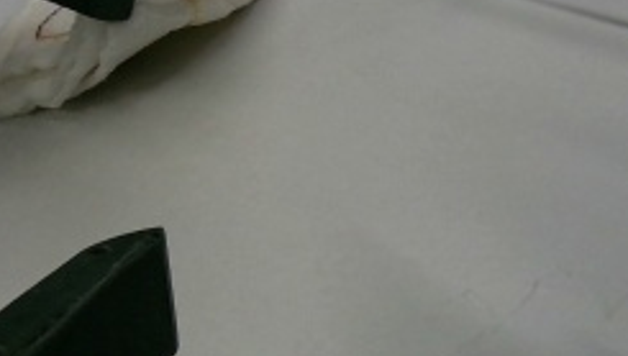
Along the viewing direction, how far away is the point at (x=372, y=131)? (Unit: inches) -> roughly 7 inches
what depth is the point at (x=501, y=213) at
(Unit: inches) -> roughly 6 inches
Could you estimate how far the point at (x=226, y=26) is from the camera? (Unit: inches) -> roughly 10 inches
